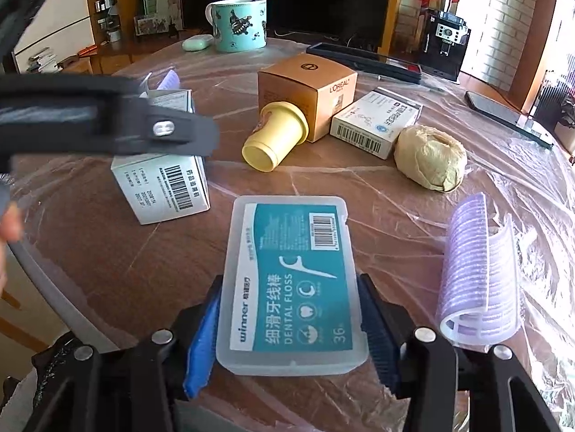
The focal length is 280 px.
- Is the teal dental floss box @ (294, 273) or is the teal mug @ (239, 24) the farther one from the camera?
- Farther: the teal mug
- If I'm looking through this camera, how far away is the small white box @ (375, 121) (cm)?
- It's roughly 20.0 cm from the lens.
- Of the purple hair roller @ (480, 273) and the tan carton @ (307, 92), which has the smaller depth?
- The purple hair roller is nearer.
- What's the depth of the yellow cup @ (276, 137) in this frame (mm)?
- 167 mm or so.
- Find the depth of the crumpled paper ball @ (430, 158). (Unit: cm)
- Estimated at 16.4 cm.
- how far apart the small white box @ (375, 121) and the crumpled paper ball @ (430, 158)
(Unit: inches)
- 2.2 in
